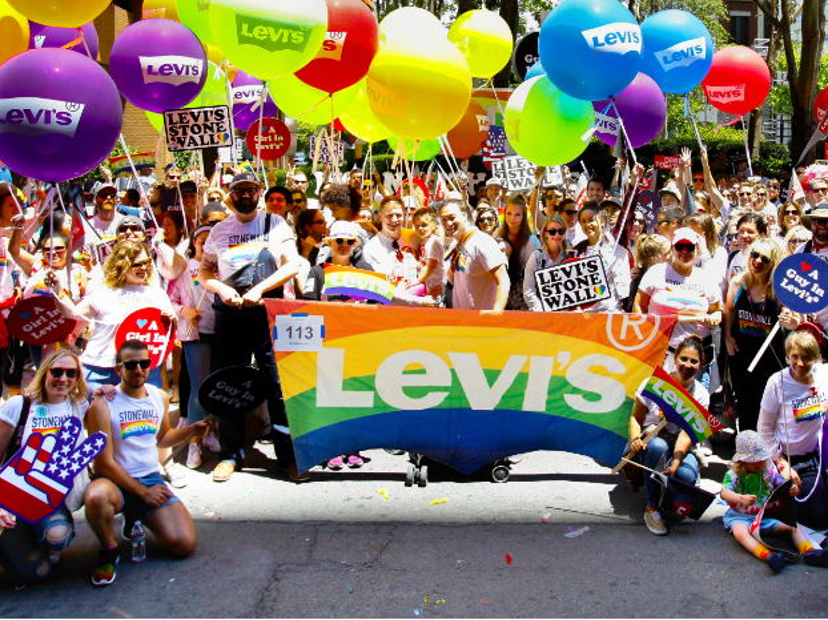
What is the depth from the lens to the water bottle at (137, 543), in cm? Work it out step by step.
Edge pixels: (136, 521), (139, 562)
Physical size parallel to the image plane: about 21.0 cm
Size in the image = sqrt((139 - 136)^2 + (562 - 521)^2) = 41 px
Focal length: about 970 px
Distance from the camera = focal length * physical size / size in the image = 970 * 21.0 / 41 = 496.8 cm
